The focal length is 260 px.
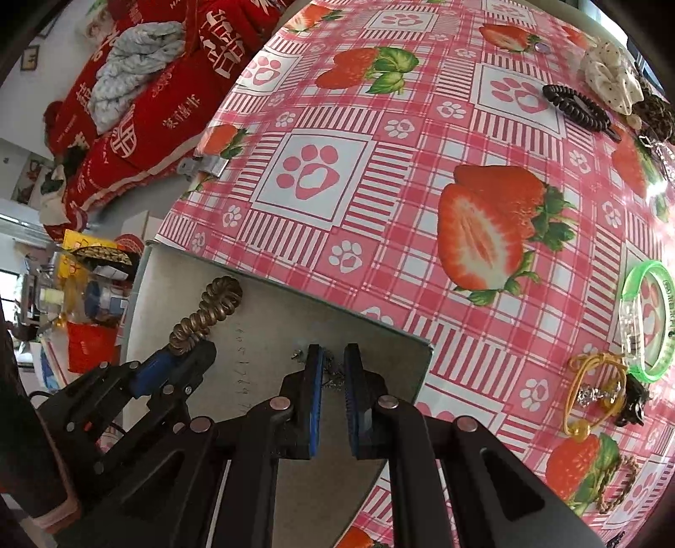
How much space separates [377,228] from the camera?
14.0 centimetres

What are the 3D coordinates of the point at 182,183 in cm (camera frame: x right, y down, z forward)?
(-73.1, -51.3, 105.2)

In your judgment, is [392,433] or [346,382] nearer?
[392,433]

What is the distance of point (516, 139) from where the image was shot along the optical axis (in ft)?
0.371

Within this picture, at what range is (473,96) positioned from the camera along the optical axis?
0.414 ft

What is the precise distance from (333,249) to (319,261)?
1.1 centimetres

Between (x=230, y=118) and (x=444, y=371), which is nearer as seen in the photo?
(x=444, y=371)

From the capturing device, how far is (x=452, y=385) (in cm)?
11.3

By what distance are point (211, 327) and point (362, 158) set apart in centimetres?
15.0

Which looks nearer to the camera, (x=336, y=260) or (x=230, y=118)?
(x=336, y=260)

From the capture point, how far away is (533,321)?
0.333 feet

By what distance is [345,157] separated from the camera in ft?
0.504

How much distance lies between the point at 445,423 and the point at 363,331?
2.58 inches

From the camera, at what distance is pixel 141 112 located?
671mm

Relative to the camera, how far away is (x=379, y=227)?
139 millimetres

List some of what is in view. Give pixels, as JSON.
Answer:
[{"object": "beaded bracelet", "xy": [616, 484]}, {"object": "small silver chain earring", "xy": [334, 376]}, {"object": "black spiral tie", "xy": [573, 105]}, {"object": "box", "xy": [379, 333]}, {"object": "green bangle", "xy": [646, 320]}, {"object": "cream scrunchie", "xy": [611, 75]}]

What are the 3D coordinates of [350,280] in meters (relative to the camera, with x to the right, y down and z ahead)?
(0.011, -0.004, 0.141)

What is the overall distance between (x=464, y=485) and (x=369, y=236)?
0.124 m
